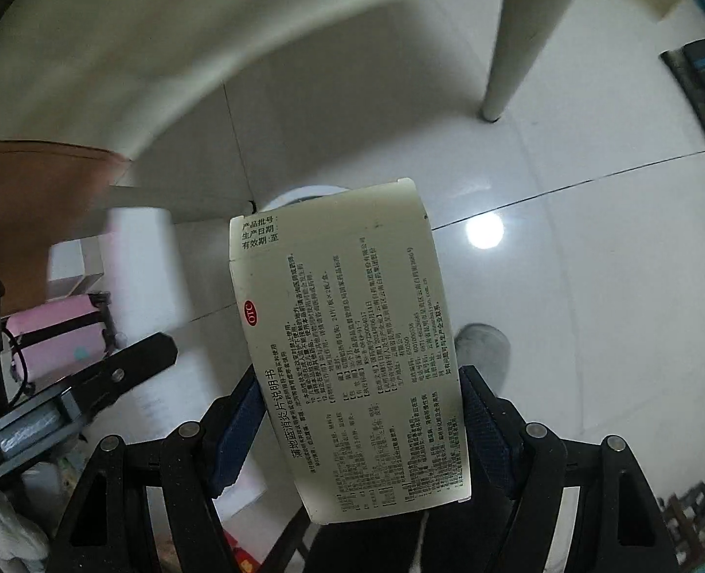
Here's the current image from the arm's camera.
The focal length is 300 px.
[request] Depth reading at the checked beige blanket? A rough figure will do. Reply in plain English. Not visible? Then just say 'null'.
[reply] null
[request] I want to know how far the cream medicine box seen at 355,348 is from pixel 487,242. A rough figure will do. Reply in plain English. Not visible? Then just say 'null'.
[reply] Roughly 20 inches in a straight line.
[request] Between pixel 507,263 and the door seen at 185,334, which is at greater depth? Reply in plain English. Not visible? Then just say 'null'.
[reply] null
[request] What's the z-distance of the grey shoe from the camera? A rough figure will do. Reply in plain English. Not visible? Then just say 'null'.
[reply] It's roughly 20 inches from the lens.
